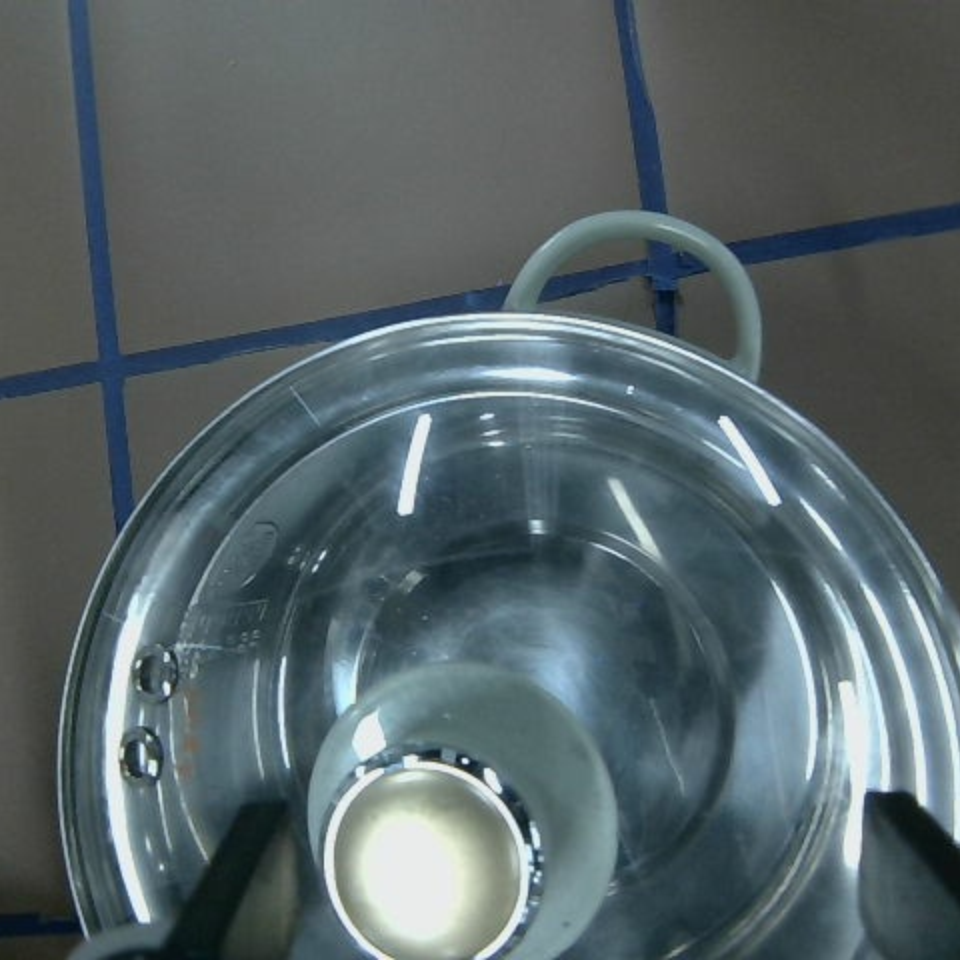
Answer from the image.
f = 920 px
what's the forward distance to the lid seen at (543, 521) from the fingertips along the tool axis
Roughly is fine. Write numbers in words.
One hundred fifty-eight millimetres.

